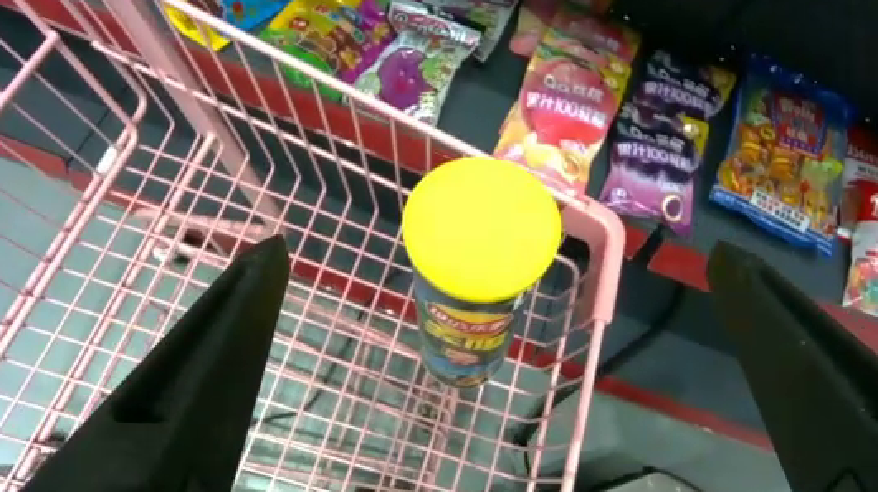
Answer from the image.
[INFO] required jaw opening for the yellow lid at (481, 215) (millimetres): 68
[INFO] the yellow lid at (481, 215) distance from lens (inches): 9.4
